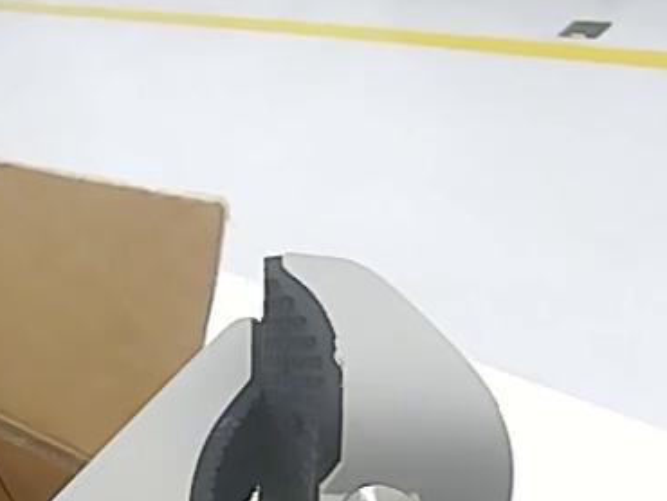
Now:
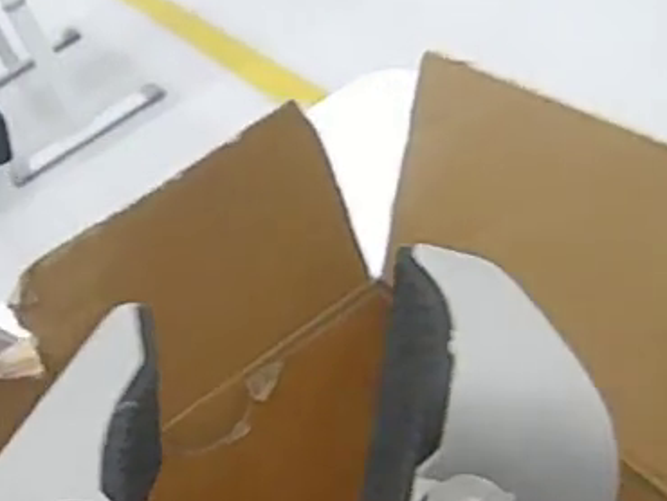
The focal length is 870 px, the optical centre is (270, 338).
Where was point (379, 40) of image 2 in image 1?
hidden
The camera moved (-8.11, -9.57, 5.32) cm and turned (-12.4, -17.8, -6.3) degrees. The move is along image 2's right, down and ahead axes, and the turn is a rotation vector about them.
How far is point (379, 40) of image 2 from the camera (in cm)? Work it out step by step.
Match in image 1: hidden, so can't triangulate
Depth ≈ 212.8 cm
